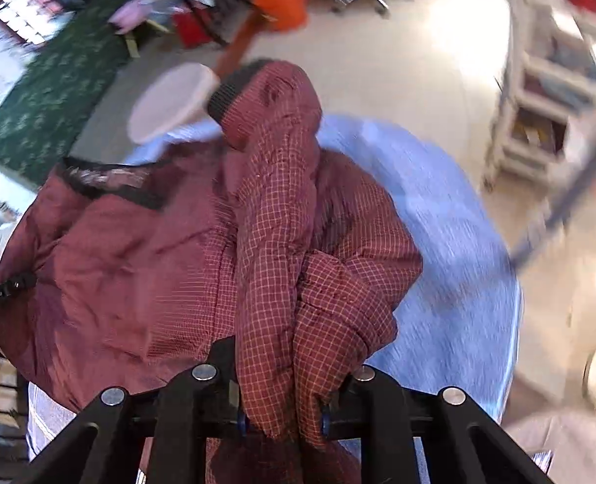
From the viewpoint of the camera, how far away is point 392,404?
0.221 ft

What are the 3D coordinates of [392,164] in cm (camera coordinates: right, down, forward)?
(8.1, -6.6, 24.6)

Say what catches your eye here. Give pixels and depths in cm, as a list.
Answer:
- blue bedspread [445, 253]: 20.0 cm

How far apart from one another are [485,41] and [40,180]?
10.197ft

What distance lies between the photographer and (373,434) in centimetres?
5.8

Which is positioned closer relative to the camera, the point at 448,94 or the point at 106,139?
the point at 448,94

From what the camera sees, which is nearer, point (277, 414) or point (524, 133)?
point (277, 414)

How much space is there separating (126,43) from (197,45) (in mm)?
1062

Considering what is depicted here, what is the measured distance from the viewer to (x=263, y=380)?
76mm

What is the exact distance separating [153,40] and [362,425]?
9.956ft

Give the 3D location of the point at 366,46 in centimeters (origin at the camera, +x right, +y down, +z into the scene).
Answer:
(39.2, -105.5, 137.6)

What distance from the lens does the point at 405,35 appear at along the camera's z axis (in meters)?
1.329

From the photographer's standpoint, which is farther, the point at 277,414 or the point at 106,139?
the point at 106,139

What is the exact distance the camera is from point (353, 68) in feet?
4.404

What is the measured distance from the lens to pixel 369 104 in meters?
1.221

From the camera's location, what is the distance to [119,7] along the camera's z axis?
1.785 metres

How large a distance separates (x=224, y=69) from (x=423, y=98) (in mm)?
1124

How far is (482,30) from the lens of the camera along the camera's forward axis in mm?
1190
